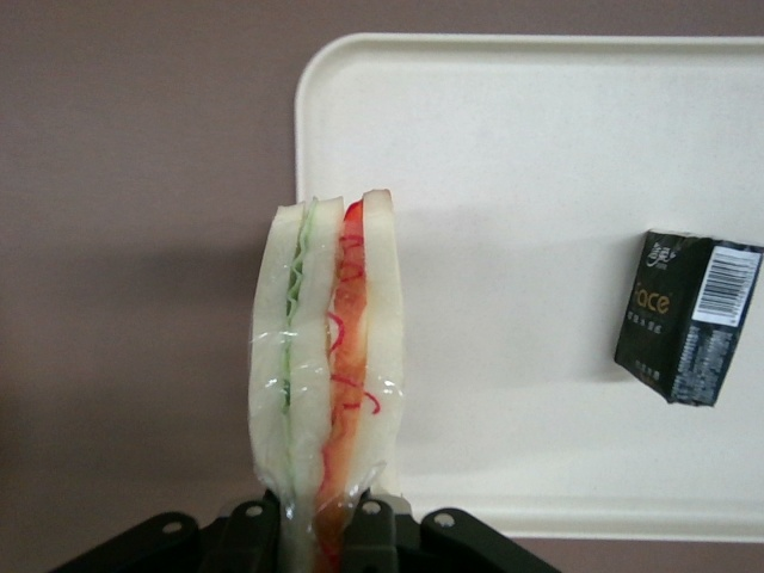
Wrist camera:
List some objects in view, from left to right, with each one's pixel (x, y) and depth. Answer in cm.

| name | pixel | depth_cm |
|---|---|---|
| white tray | [527, 177] | 24.5 |
| small black box | [691, 295] | 20.7 |

